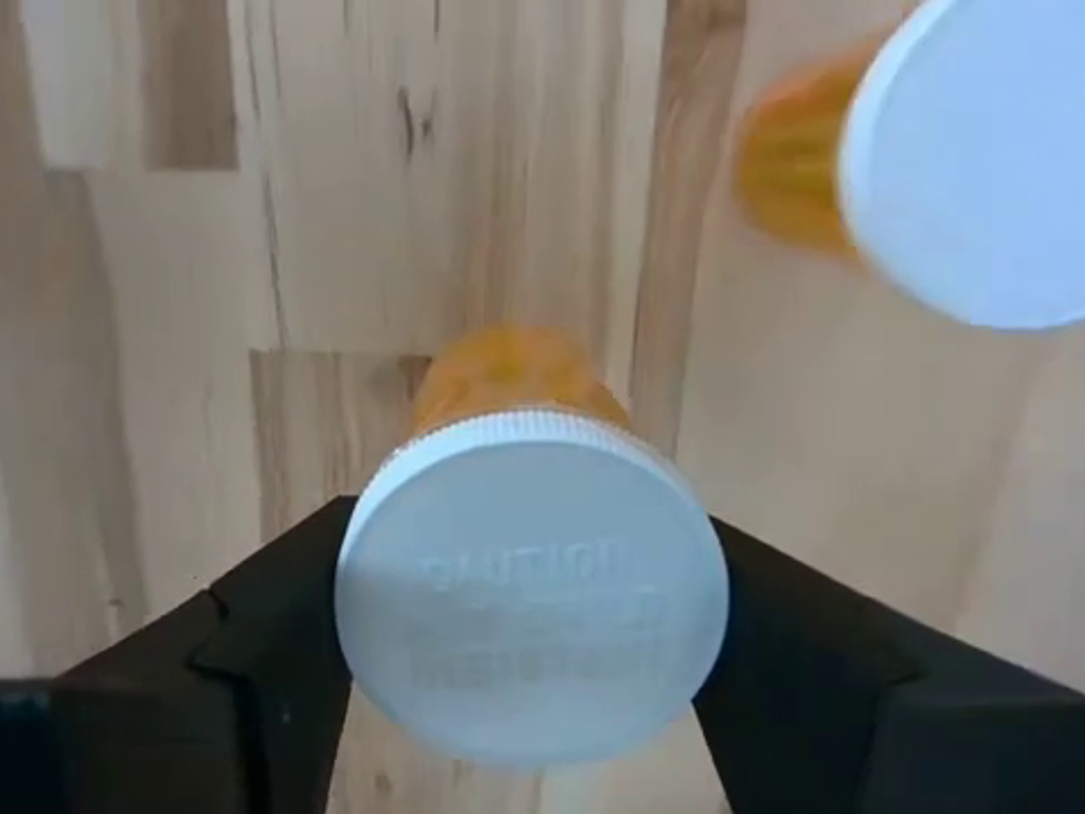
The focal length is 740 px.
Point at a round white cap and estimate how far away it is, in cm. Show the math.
Position in the image: (532, 579)
Opposite edges: (335, 589), (726, 589)
Size in the image = 726 − 335 = 391 px
Physical size ≈ 4.3 cm
Distance = focal length × physical size ÷ size in the image = 740 × 4.3 ÷ 391 = 8.1 cm
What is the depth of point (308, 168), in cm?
15.7
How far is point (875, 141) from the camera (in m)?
0.091
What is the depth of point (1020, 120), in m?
0.088
